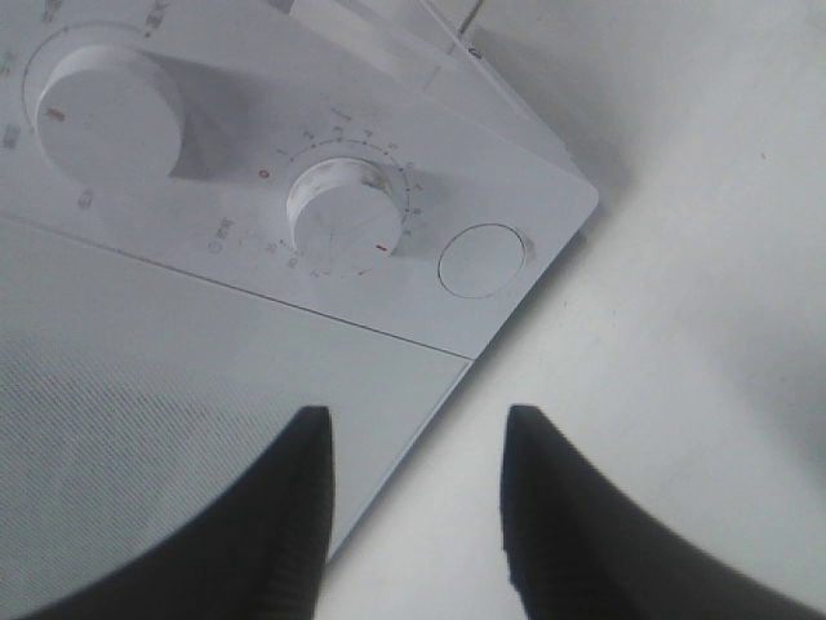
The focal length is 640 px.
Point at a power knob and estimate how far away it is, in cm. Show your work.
Pixel: (342, 212)
Edge pixels: (288, 213), (400, 213)
Span in pixels = 400 − 288 = 112 px
True span ≈ 3.6 cm
Depth = focal length × true span / span in pixels = 640 × 3.6 / 112 = 20.6 cm
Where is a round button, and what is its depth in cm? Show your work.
Pixel: (483, 257)
Edge pixels: (450, 291), (511, 230)
Span in pixels = √((511 − 450)² + (291 − 230)²) = 86 px
True span ≈ 3.4 cm
Depth = focal length × true span / span in pixels = 640 × 3.4 / 86 = 25.3 cm
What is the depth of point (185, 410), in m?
0.264
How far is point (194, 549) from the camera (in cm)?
7.2
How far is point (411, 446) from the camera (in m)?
0.312
